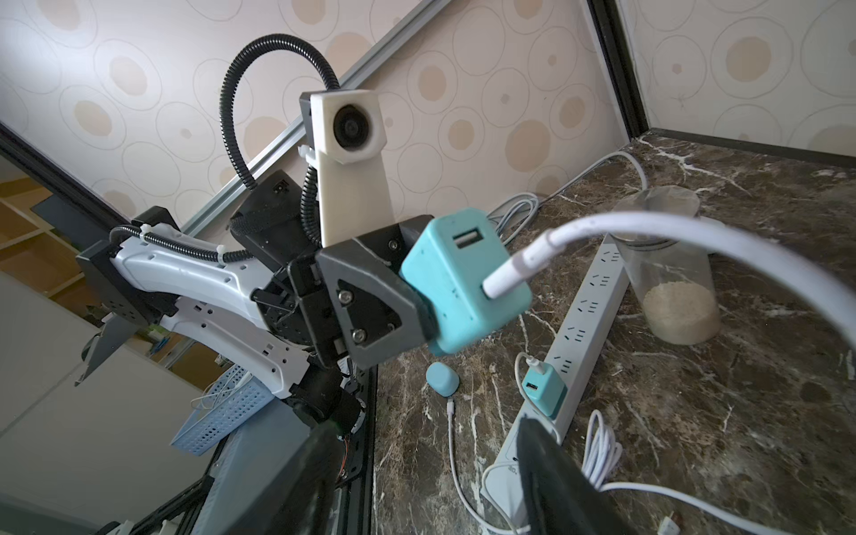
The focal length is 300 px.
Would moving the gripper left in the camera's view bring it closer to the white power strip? No.
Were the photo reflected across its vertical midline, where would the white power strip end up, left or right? Left.
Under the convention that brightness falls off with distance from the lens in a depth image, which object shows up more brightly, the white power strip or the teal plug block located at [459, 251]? The teal plug block.
